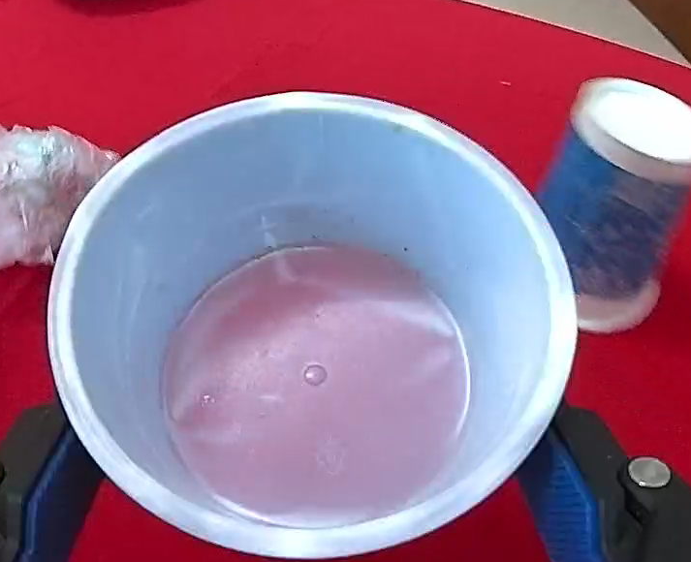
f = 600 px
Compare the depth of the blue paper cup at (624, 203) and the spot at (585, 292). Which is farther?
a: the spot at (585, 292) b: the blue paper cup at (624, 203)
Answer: a: the spot at (585, 292)
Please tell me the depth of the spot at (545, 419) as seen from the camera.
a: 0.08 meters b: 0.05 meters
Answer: a: 0.08 meters
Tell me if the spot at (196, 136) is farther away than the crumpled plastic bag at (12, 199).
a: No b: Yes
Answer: a: No
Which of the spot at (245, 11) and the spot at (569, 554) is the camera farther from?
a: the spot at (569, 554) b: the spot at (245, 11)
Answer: b: the spot at (245, 11)
